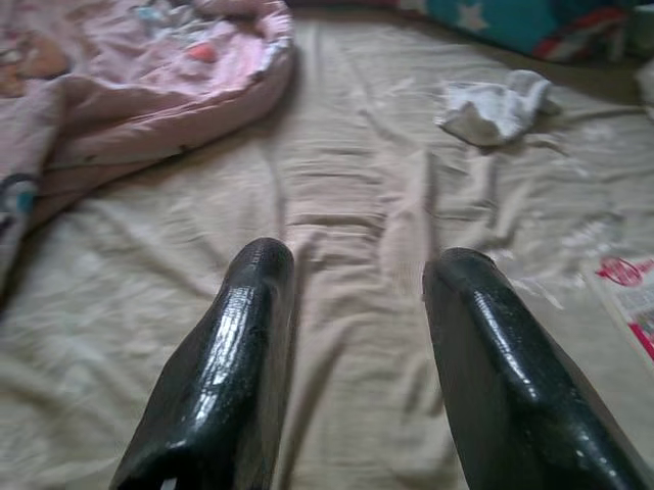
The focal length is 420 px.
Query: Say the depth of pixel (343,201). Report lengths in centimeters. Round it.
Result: ~50 cm
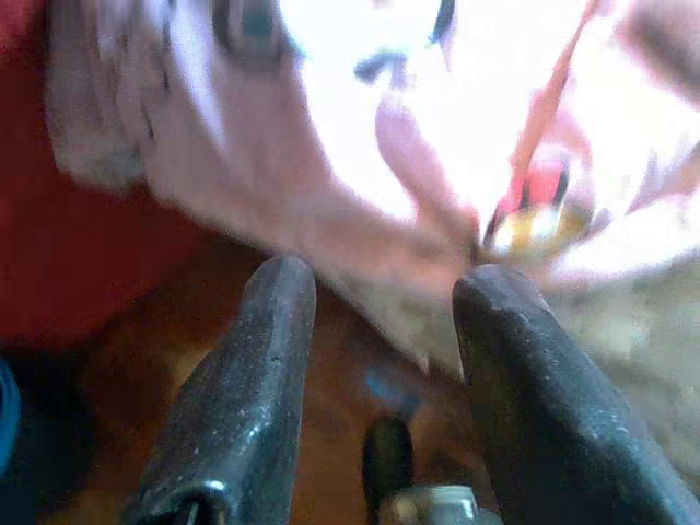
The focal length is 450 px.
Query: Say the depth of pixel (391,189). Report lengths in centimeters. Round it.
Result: ~24 cm
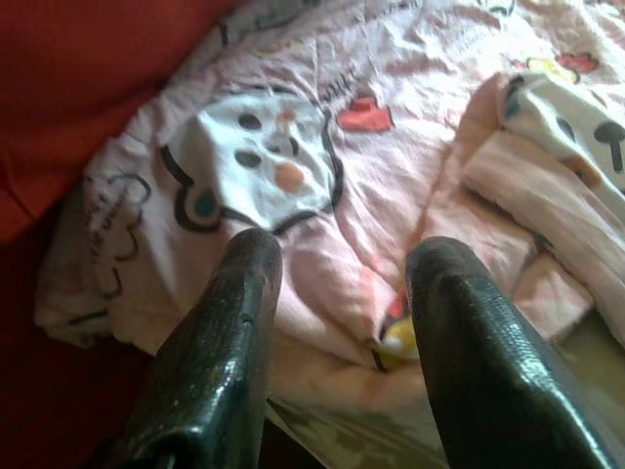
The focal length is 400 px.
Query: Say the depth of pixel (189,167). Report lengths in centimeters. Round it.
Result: ~33 cm
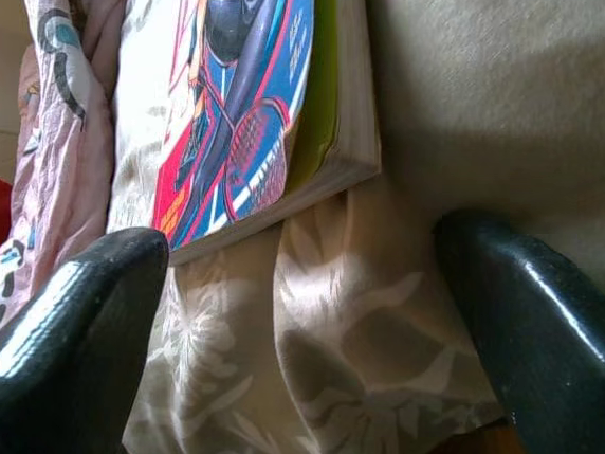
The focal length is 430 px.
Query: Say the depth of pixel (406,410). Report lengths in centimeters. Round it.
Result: ~16 cm
